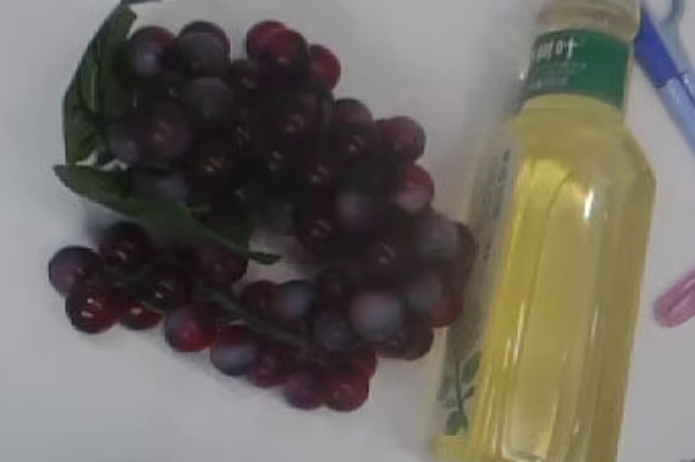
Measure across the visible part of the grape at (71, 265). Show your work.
True span: about 1.8 cm
Edge pixels: (49, 280), (94, 252)
Span in pixels = sqrt((94 - 49)^2 + (280 - 252)^2) = 53 px
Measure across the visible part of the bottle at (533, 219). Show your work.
True span: about 6.7 cm
Edge pixels: (469, 209), (647, 237)
Span in pixels = sqrt((647 - 469)^2 + (237 - 209)^2) = 180 px
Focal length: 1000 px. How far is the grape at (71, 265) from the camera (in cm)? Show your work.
Depth = focal length * true span / span in pixels = 1000 * 1.8 / 53 = 34.0 cm
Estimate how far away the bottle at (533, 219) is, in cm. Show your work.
Depth = focal length * true span / span in pixels = 1000 * 6.7 / 180 = 37.2 cm
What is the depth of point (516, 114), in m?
0.389
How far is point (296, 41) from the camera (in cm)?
35.7
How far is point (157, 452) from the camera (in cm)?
37.0
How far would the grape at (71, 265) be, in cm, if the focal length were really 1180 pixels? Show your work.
Depth = focal length * true span / span in pixels = 1180 * 1.8 / 53 = 40.1 cm
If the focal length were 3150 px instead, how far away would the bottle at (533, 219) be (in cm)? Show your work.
Depth = focal length * true span / span in pixels = 3150 * 6.7 / 180 = 117.2 cm
